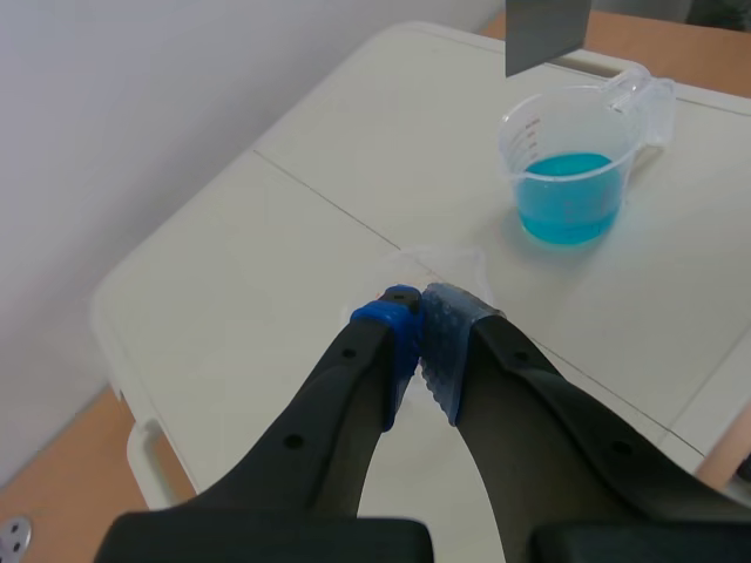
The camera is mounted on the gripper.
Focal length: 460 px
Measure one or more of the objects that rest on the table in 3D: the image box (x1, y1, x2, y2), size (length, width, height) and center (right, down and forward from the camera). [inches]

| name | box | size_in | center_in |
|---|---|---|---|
| clear plastic measuring cup | [499, 67, 675, 244] | [5.2, 3.5, 3.2] | [6.5, -3.4, 13.5] |

